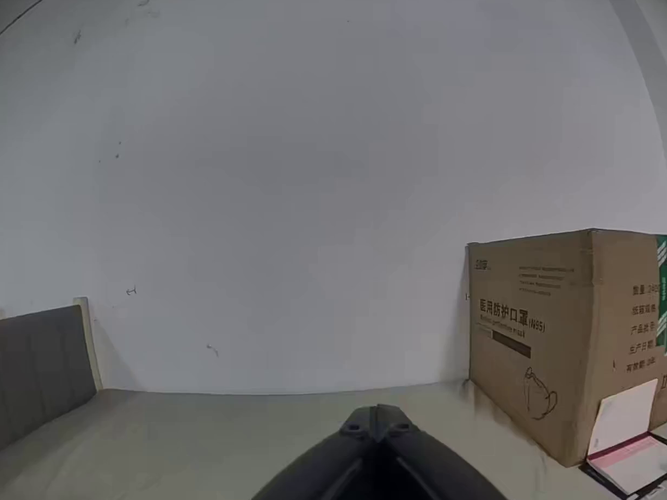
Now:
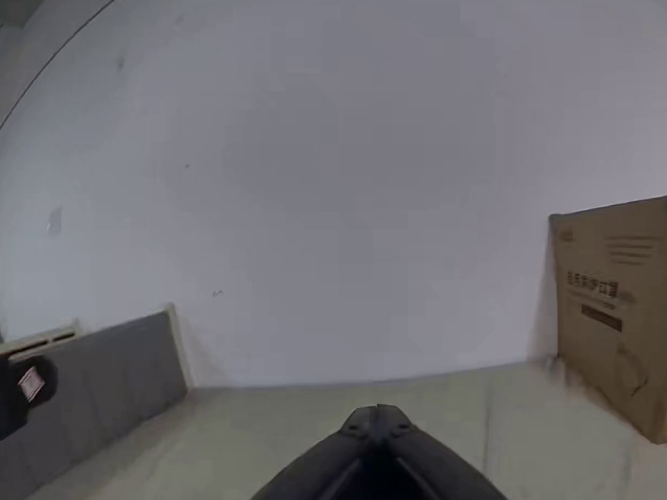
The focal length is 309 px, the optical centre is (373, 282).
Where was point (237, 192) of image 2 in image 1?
[162, 189]
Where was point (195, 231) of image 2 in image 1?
[116, 224]
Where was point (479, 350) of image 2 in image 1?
[389, 369]
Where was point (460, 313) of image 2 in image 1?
[371, 332]
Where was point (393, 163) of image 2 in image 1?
[319, 178]
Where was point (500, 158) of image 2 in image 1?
[425, 184]
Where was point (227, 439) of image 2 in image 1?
[131, 445]
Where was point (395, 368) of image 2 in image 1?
[304, 383]
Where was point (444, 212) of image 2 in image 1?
[364, 231]
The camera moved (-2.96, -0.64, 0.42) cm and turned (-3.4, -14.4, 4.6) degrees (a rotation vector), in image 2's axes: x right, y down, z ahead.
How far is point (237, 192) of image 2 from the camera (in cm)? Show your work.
In image 1: (162, 189)
Lens distortion: too large to triangulate
Depth by eye ≈ 108.5 cm
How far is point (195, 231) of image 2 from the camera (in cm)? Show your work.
In image 1: (116, 224)
Lens distortion: too large to triangulate
Depth by eye ≈ 112.7 cm
